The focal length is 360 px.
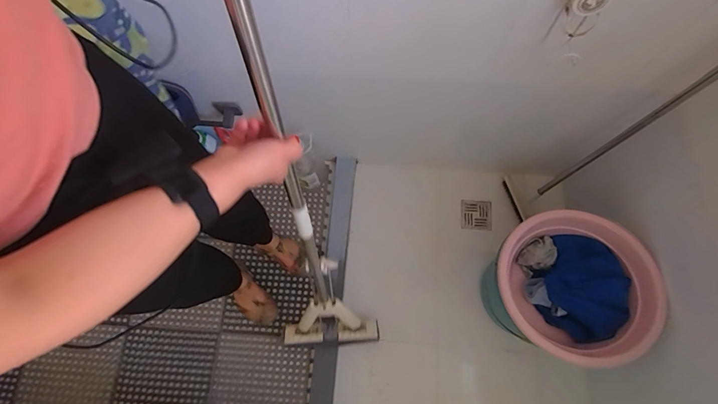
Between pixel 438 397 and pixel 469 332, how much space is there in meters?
0.217

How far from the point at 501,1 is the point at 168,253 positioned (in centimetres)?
64.6

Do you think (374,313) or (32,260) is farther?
(374,313)

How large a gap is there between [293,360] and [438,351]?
0.451 metres

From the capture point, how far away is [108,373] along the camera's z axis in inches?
43.55

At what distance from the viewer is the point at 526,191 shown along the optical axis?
1.251m

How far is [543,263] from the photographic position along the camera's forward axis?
3.006ft

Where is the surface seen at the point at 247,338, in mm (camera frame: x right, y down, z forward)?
(-348, 426, 1120)

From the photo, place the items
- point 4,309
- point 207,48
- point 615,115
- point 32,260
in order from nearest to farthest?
point 4,309 → point 32,260 → point 207,48 → point 615,115

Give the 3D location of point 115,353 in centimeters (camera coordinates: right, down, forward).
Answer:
(-75.8, 47.1, 111.9)

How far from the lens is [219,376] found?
109.4 cm

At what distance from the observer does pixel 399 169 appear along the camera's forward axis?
130.7cm

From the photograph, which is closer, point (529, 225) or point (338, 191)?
point (529, 225)

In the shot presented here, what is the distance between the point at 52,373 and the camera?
1.135m

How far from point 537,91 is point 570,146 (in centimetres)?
19.6

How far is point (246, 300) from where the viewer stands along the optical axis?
1.094 m

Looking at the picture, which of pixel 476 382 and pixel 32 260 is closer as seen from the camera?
pixel 32 260

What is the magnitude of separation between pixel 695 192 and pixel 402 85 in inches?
29.46

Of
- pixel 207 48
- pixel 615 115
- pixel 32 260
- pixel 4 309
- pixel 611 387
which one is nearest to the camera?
pixel 4 309

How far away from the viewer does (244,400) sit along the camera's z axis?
1.068 m

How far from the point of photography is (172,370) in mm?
1096

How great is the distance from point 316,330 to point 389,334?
9.20 inches

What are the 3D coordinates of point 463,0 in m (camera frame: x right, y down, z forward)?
(0.181, -0.348, 0.621)
